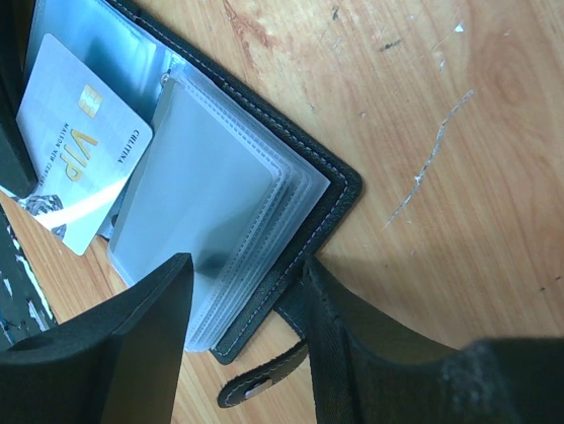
Need depth of the grey credit card seen at (79, 153) from the camera. Report lengths in cm. Answer: 17.1
Distance from camera to the snap strap seen at (261, 383): does it exceed 10cm? Answer: Yes.
Camera-to-spot at (197, 51) range? Report lengths in cm. Answer: 14.8
What's the distance to the spot at (312, 237) from the camera position? Report lengths in cm. Answer: 14.2
